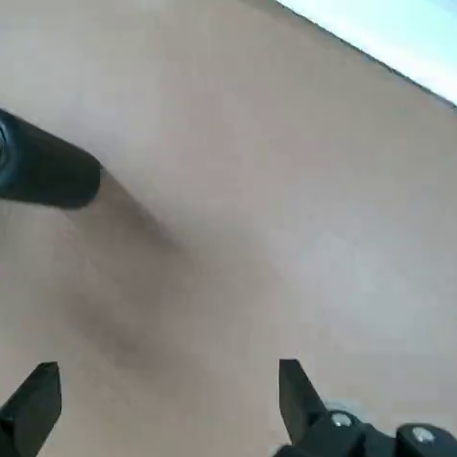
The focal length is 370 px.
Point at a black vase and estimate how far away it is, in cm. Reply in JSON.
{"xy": [41, 168], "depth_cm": 40.6}
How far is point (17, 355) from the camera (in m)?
0.576
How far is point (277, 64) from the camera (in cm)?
50.6
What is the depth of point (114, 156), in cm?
55.0
